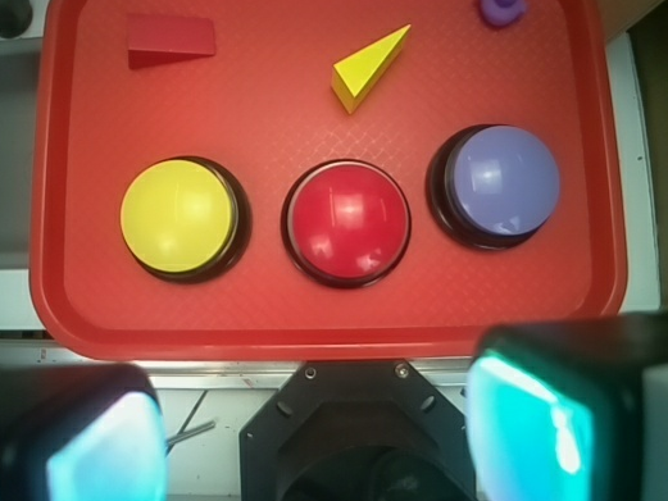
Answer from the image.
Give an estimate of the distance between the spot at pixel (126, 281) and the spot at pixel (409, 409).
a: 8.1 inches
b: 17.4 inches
a
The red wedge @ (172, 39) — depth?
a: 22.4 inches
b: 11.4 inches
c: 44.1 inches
b
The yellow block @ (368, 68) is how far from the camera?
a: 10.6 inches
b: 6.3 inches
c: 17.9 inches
a
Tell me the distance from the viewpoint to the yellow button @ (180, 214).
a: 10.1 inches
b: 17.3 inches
a
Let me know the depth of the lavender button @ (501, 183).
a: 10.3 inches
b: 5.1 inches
a
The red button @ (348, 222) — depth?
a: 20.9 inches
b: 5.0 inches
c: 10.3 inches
c
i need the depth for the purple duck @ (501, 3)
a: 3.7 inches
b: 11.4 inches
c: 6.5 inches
b
